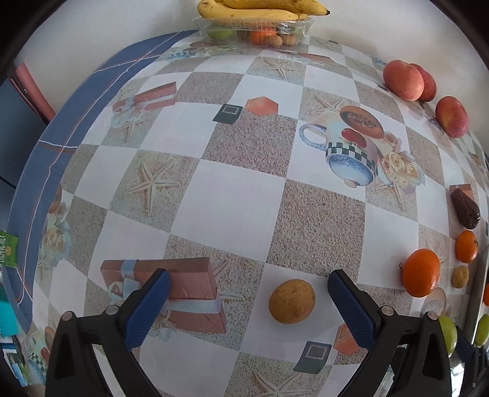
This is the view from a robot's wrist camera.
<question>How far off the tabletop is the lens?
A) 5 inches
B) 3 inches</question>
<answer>A</answer>
